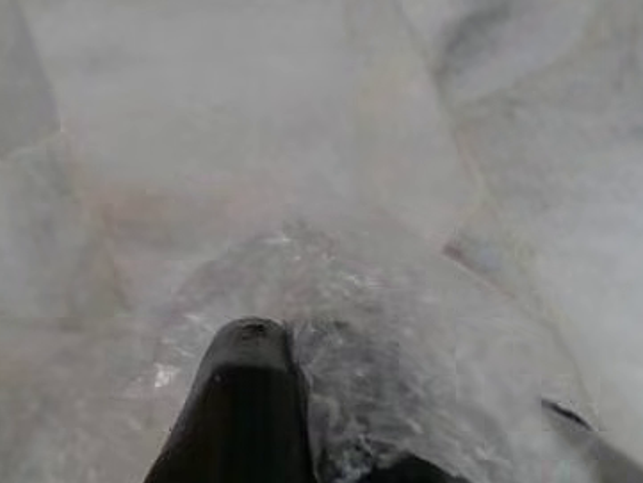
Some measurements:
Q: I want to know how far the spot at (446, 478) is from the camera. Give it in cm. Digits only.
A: 6.3
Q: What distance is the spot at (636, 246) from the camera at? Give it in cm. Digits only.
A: 64.8
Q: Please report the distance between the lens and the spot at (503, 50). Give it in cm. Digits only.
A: 69.5
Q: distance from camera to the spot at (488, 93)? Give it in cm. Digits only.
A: 68.8
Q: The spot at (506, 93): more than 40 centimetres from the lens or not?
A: Yes
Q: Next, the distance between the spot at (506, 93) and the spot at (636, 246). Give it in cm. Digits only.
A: 17.5
